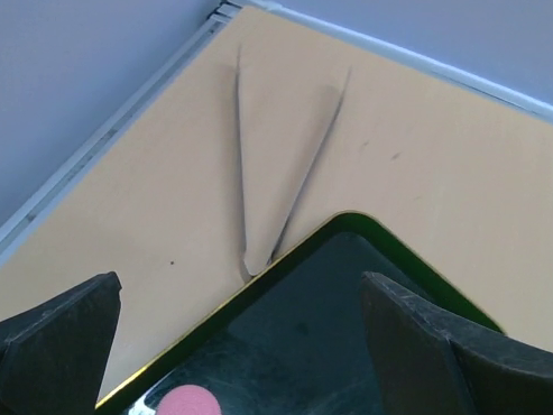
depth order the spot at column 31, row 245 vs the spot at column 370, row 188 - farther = the spot at column 370, row 188
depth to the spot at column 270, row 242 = 38.1 centimeters
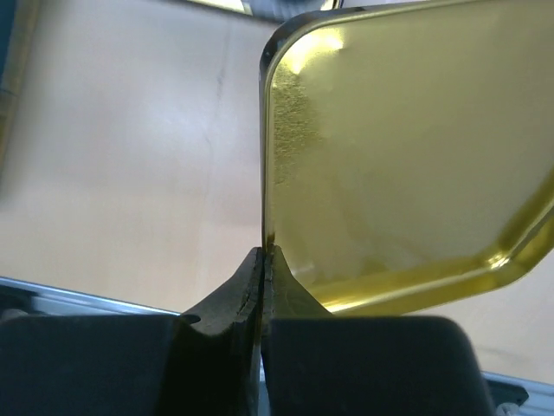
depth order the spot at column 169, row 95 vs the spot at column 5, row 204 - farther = the spot at column 5, row 204
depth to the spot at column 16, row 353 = 3.2 centimeters
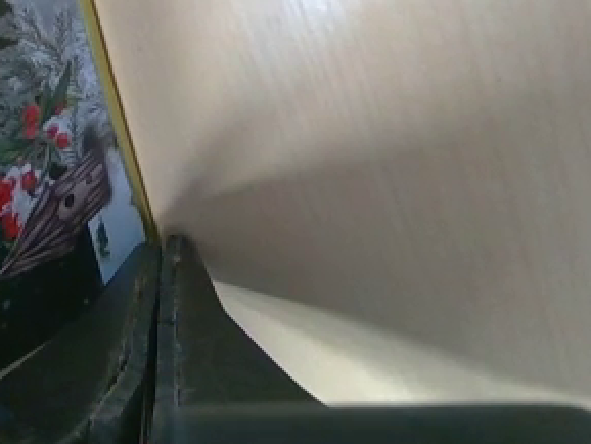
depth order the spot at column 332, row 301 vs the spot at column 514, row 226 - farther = the spot at column 332, row 301
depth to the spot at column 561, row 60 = 8.2 centimeters
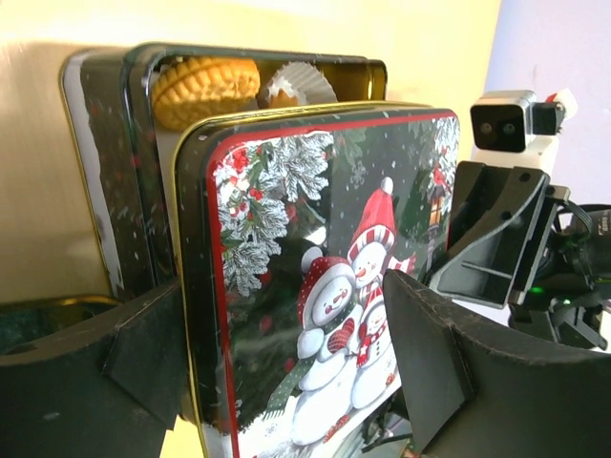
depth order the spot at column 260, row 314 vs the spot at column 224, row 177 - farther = the spot at column 260, row 314
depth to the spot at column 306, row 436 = 17.0 centimeters
